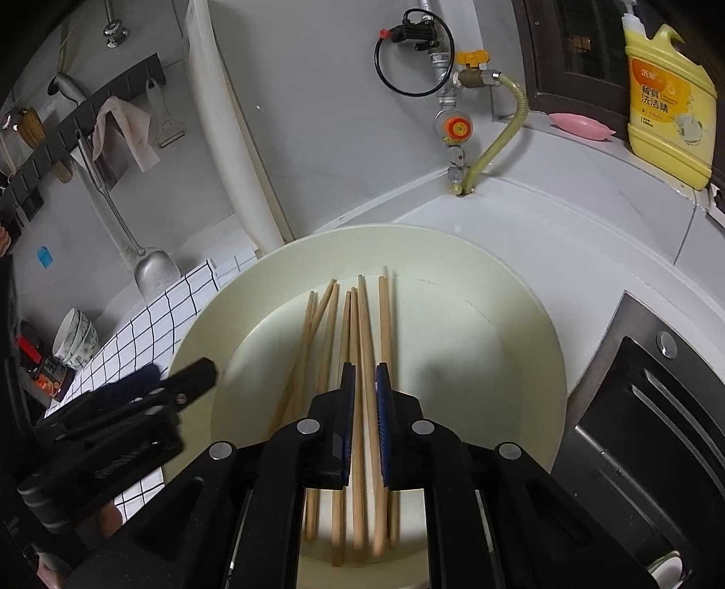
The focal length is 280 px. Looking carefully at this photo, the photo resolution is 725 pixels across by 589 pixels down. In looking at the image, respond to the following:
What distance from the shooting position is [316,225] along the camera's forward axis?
1.141 ft

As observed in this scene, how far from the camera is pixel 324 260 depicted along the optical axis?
0.907ft

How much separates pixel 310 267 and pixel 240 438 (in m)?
0.18

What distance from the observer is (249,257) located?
1.311 feet

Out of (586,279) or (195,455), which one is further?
(586,279)

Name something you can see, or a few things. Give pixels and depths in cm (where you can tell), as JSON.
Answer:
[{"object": "cream basin", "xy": [522, 294], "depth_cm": 16.8}, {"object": "checked cloth", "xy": [149, 334], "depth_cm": 35.1}, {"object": "steel sink", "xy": [643, 407]}]

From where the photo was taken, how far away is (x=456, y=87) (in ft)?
0.88

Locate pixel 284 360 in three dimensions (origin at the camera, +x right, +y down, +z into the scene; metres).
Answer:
(-0.072, 0.047, 0.242)

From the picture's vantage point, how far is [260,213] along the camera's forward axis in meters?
0.29

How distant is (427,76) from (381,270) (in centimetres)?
30.1

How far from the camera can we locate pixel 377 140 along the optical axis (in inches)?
12.72

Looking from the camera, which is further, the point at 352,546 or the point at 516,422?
the point at 516,422

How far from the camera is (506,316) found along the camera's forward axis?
193mm

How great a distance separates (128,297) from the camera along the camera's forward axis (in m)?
0.43

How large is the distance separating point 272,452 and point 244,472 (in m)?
0.01

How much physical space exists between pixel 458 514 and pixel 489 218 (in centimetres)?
39.8

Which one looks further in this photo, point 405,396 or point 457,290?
point 457,290

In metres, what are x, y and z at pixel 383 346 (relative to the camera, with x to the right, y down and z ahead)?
(0.015, 0.030, 0.224)
